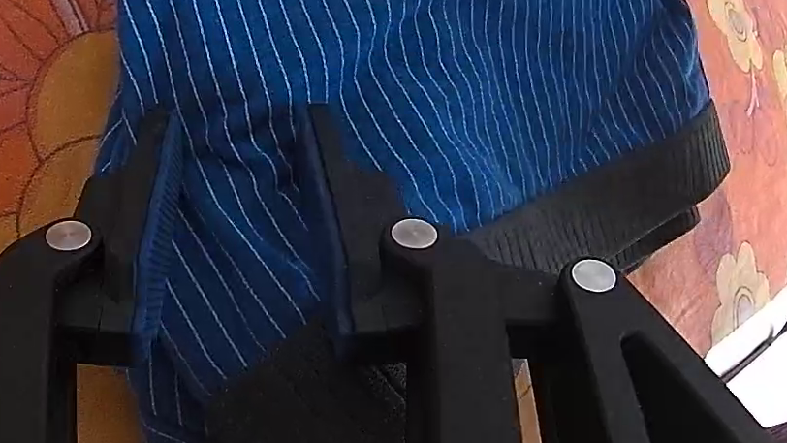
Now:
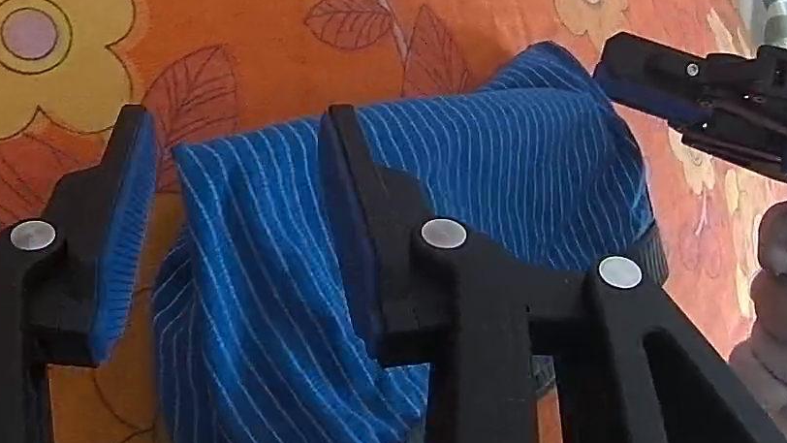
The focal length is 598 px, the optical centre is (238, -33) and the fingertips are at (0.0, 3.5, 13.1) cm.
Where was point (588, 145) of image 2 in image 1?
[632, 1]
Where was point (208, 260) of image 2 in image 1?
[140, 90]
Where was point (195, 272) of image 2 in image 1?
[126, 105]
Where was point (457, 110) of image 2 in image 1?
out of view
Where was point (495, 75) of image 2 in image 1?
out of view
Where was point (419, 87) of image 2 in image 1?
out of view
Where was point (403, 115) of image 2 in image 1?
out of view
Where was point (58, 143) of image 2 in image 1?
out of view
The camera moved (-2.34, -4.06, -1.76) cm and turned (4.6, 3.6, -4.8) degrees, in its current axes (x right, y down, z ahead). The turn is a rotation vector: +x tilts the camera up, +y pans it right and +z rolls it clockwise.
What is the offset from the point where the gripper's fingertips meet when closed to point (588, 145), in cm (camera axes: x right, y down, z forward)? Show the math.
In image 1: (632, 1)
Lens distortion: too large to triangulate
Depth by eye ~ 18.6 cm
Right of the camera ~ 12.9 cm
Down from the camera ~ 6.6 cm
Offset = (right, down, depth) - fingertips = (12.9, 6.6, 18.6) - (0.0, 3.5, 13.1) = (12.9, 3.1, 5.5) cm
Is that point where the fingertips would close? no
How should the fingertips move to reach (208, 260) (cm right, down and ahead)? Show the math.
In image 1: (140, 90)
Lens distortion: too large to triangulate
Depth by eye ~ 13.1 cm
Right of the camera ~ -0.7 cm
Down from the camera ~ 7.0 cm
Offset = (right, down, depth) - fingertips = (-0.7, 7.0, 13.1) - (0.0, 3.5, 13.1) = (-0.7, 3.5, 0.0) cm
Is that point where the fingertips would close? no
